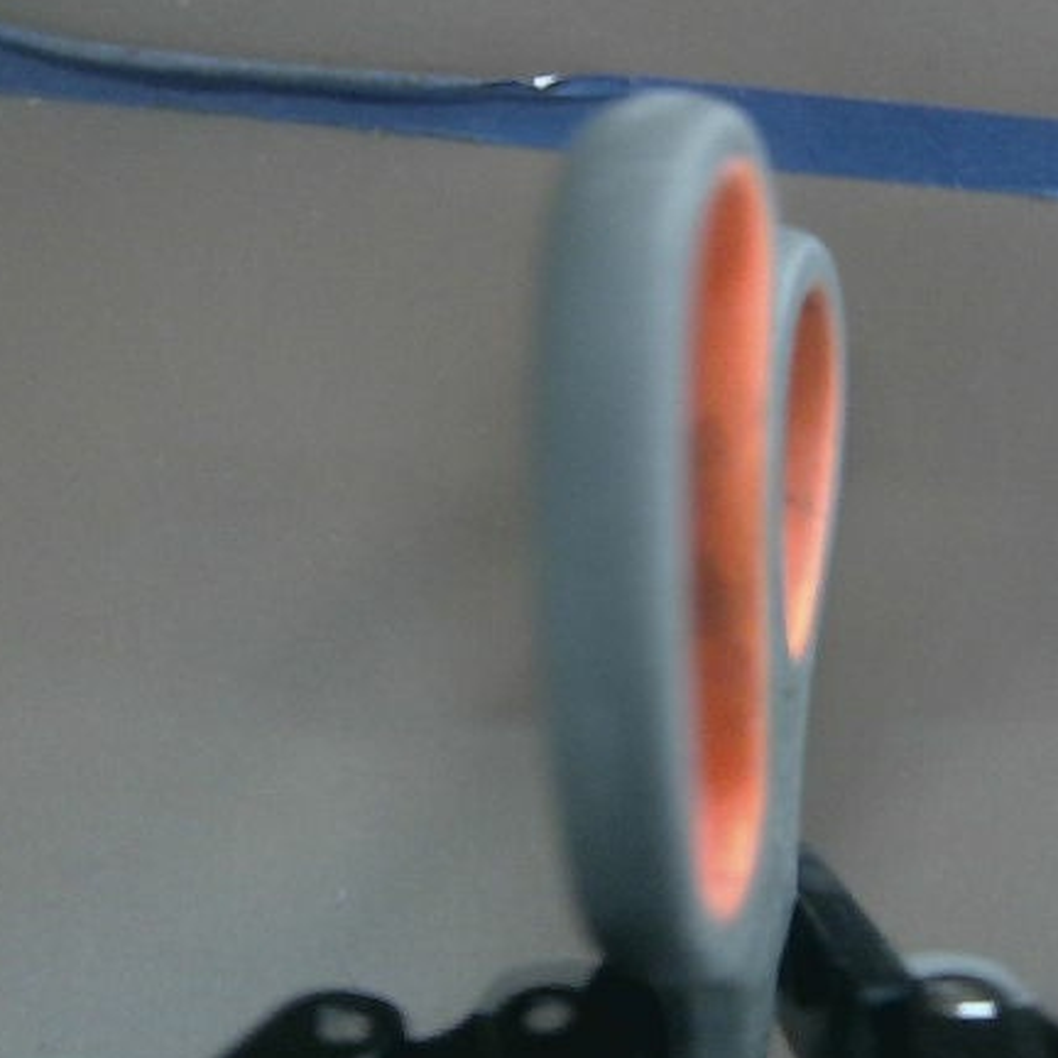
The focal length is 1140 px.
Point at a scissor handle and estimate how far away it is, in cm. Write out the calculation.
Pixel: (689, 331)
Opposite edges: (690, 96), (690, 1000)
Apparent span = 1000 - 96 = 904 px
Physical span ~ 10.7 cm
Depth = focal length * physical span / apparent span = 1140 * 10.7 / 904 = 13.5 cm
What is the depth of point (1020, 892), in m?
0.168
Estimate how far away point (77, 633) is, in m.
0.152
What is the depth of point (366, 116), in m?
0.143
